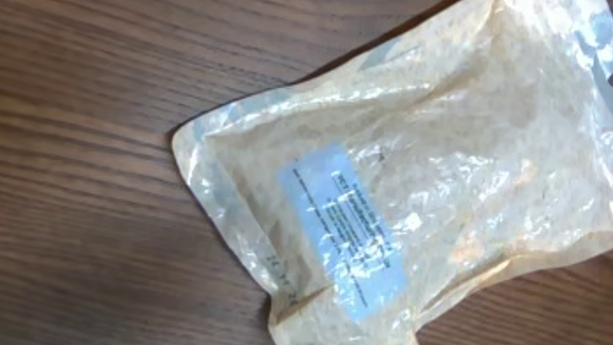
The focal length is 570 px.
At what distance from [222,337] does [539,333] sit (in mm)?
178

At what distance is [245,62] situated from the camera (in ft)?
0.891

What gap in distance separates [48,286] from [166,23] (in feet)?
0.429

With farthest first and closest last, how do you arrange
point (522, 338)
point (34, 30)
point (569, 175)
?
point (522, 338) → point (569, 175) → point (34, 30)

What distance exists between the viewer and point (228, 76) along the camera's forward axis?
26.9 centimetres

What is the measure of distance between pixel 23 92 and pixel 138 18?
60 millimetres

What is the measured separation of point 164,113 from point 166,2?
51 millimetres

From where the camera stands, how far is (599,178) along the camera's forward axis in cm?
29.4

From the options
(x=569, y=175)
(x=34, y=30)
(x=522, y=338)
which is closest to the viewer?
(x=34, y=30)

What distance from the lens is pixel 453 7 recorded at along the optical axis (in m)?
0.283

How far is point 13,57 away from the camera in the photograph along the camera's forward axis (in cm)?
24.1

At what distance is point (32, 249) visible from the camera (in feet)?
0.805

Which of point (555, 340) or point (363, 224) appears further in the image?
point (555, 340)

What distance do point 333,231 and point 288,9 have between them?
10.9cm

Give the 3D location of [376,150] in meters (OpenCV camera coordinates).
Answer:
(0.031, -0.010, 0.267)

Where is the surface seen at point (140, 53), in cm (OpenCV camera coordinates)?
(-7.6, -5.4, 25.7)

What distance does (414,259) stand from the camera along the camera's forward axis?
0.874 feet

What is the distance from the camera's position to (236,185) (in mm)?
262

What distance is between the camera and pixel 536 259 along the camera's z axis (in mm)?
298

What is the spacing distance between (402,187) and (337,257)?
44 mm

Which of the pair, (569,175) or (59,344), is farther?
(569,175)

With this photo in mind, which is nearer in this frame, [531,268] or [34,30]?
[34,30]

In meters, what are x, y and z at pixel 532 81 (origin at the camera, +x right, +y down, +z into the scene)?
(0.110, -0.044, 0.290)
